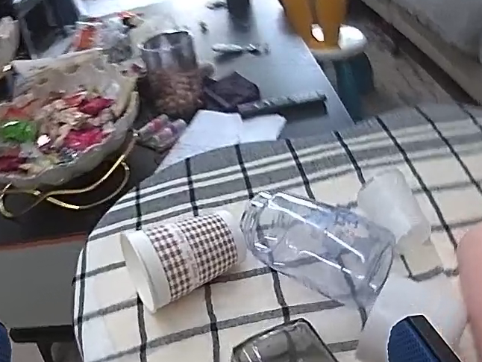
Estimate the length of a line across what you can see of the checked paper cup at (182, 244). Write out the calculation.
Actual size ≈ 6.4 cm
Edges: (175, 217), (194, 291)
Apparent size = √((194 - 175)² + (291 - 217)²) = 76 px
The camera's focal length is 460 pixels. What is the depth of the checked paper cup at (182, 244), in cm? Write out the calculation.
Depth = focal length · actual size / apparent size = 460 · 6.4 / 76 = 38.7 cm
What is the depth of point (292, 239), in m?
0.351
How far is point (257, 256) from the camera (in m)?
0.385
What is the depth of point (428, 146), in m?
0.491
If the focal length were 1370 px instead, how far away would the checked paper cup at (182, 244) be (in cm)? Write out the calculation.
Depth = focal length · actual size / apparent size = 1370 · 6.4 / 76 = 115.4 cm
